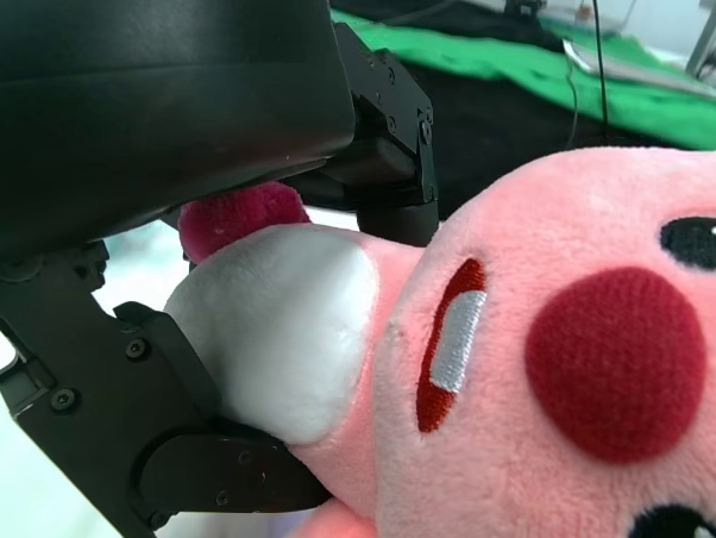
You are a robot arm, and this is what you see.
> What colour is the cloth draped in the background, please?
Green and black
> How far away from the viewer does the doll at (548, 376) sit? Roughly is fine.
The depth of the doll at (548, 376) is 7 centimeters.
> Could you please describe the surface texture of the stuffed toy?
Soft and fuzzy
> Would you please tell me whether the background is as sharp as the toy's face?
No, the background looks blurrier than the toy's face.
